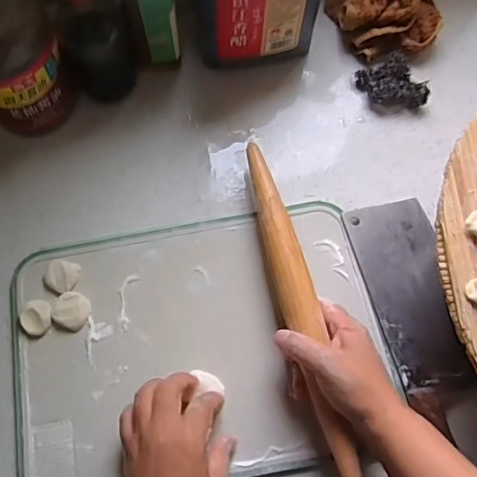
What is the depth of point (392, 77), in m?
0.589
